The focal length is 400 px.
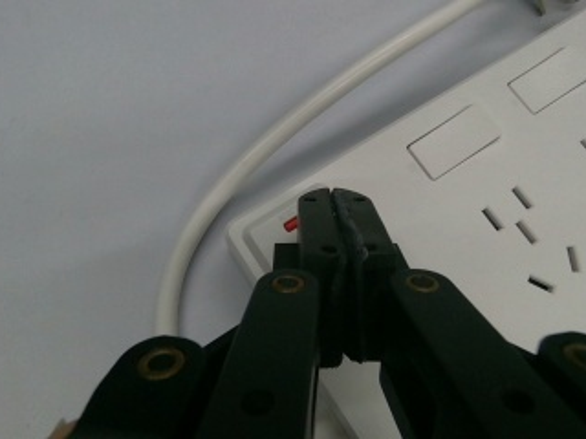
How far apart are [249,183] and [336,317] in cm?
7.7

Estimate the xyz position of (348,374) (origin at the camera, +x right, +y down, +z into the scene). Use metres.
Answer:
(0.013, 0.037, 0.093)

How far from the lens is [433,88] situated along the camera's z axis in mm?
157

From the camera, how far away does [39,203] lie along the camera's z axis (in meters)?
0.140

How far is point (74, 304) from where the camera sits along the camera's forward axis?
0.433ft

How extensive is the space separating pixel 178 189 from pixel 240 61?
5.8 centimetres

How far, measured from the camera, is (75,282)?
134 millimetres

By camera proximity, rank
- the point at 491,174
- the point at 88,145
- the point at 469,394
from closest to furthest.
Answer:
the point at 469,394, the point at 491,174, the point at 88,145

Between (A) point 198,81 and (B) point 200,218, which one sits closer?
(B) point 200,218

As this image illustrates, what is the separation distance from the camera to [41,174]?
14.2 centimetres

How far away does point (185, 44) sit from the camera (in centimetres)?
15.8

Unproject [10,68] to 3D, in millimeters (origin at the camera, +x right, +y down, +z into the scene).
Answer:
(-108, -58, 152)

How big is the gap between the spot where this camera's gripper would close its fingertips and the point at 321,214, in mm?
24

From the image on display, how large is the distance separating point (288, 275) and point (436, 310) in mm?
27

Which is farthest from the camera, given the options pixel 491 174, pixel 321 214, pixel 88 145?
pixel 88 145

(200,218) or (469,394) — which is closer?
(469,394)

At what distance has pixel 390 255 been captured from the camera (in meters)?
0.077

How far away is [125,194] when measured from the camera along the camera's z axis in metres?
0.142

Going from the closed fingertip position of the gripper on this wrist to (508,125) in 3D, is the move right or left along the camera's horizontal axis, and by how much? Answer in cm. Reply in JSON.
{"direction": "right", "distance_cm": 5.6}

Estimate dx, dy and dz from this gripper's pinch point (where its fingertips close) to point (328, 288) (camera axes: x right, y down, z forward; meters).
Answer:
(-0.006, 0.007, -0.033)

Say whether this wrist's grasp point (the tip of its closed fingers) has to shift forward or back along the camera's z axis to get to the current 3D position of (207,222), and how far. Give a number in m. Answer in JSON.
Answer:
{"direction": "forward", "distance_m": 0.020}

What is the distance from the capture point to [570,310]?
0.368ft

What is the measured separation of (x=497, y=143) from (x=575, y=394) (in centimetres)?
8.9

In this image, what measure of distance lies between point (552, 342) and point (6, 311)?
0.152m

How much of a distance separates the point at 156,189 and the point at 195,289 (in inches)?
1.53

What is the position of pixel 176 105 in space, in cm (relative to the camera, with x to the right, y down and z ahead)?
(-4.4, -4.4, 15.1)

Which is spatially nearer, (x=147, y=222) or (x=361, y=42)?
(x=147, y=222)
